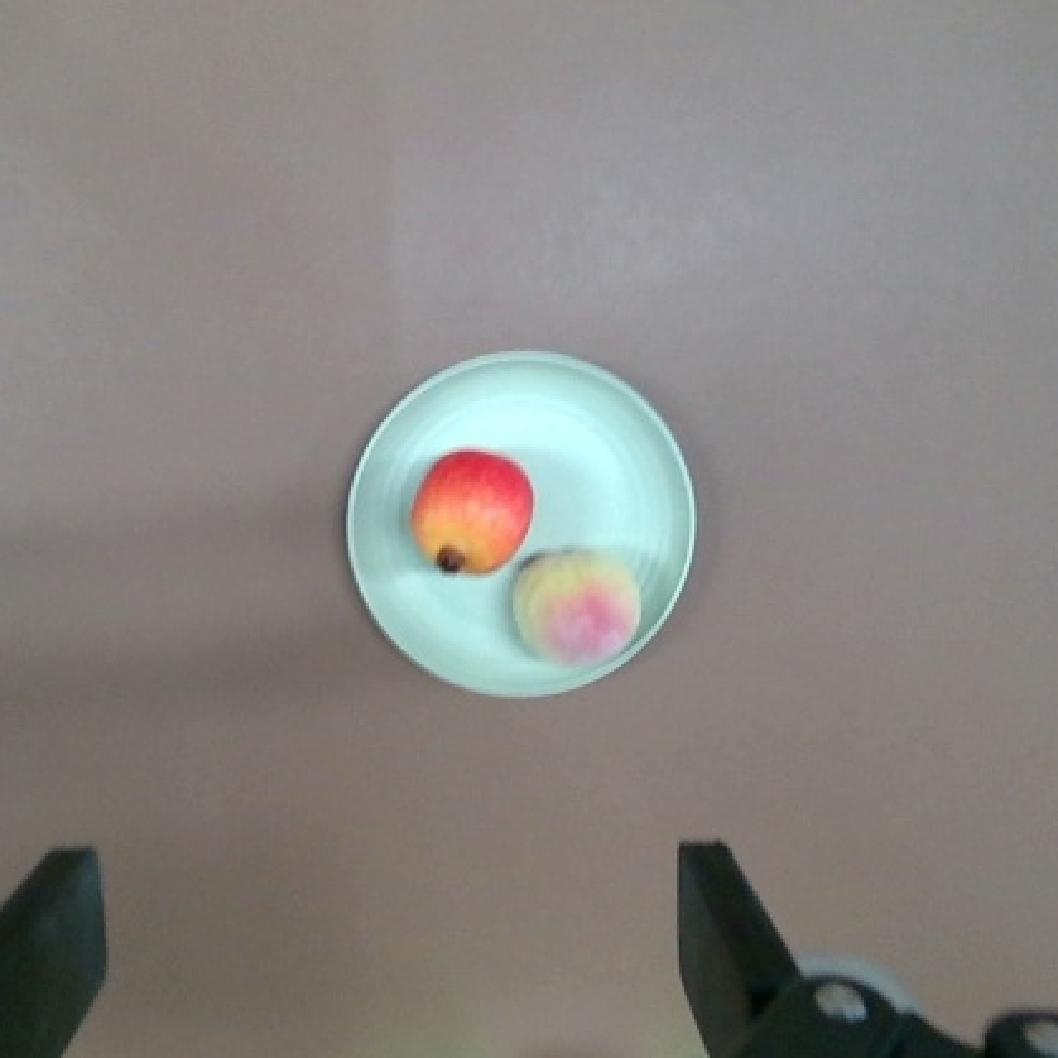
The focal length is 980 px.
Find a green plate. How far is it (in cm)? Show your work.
Pixel: (604, 463)
Opposite edges: (399, 647), (644, 402)
Apparent size = √((644 - 399)² + (647 - 402)²) = 346 px
Actual size ≈ 22.8 cm
Depth = focal length × actual size / apparent size = 980 × 22.8 / 346 = 64.6 cm
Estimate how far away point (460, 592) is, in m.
0.661
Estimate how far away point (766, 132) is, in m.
0.613
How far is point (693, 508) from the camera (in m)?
0.635
